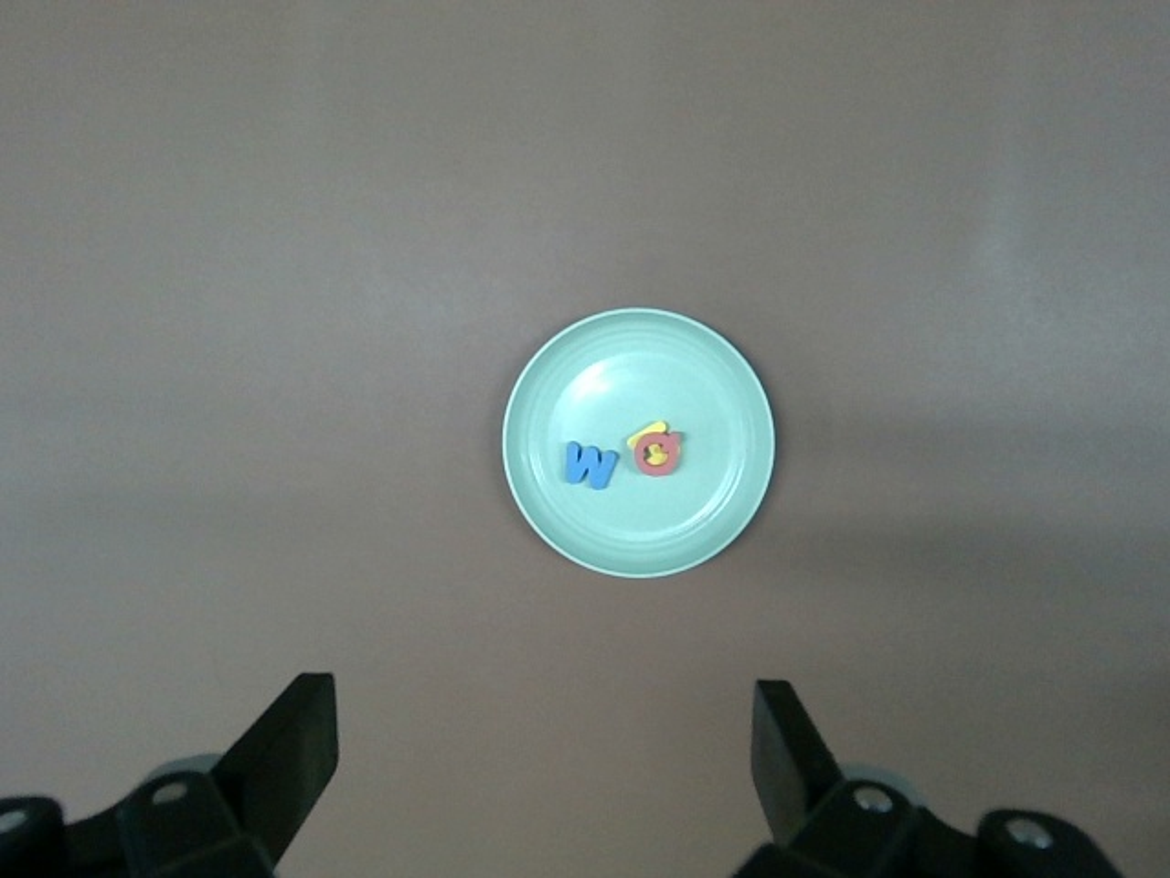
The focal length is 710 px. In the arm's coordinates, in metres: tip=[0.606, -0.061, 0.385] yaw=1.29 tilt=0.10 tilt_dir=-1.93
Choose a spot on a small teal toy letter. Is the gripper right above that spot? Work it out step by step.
Small teal toy letter: pixel (591, 461)
Where the gripper would land: (629, 486)
Offset right in the image ≈ -0.028 m
Offset up in the image ≈ 0.021 m
Image right, in the arm's axes = (cos(yaw), sin(yaw)) = (cos(1.29), sin(1.29)) = (0.277, 0.961)
Image up, in the arm's axes = (-sin(yaw), cos(yaw)) = (-0.961, 0.277)
Move = offset right × image right + offset up × image up = -0.028 × (0.277, 0.961) + 0.021 × (-0.961, 0.277) = (-0.028, -0.021) m
Target = tip + move = (0.606, -0.061) + (-0.028, -0.021) = (0.578, -0.082) m
Length of the move = √((-0.028)² + (-0.021)²) = 0.035 m
Lined up (within 0.02 m)? 0.035 ≥ 0.02, so no
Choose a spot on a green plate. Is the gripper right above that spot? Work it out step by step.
Green plate: pixel (627, 370)
Where the gripper would land: (629, 486)
Offset right in the image ≈ 0.000 m
Offset up in the image ≈ 0.090 m
Image right, in the arm's axes = (cos(yaw), sin(yaw)) = (cos(1.29), sin(1.29)) = (0.277, 0.961)
Image up, in the arm's axes = (-sin(yaw), cos(yaw)) = (-0.961, 0.277)
Move = offset right × image right + offset up × image up = 0.000 × (0.277, 0.961) + 0.090 × (-0.961, 0.277) = (-0.086, 0.025) m
Target = tip + move = (0.606, -0.061) + (-0.086, 0.025) = (0.520, -0.036) m
Length of the move = √((-0.086)² + 0.025²) = 0.090 m
Lined up (within 0.02 m)? 0.090 ≥ 0.02, so no
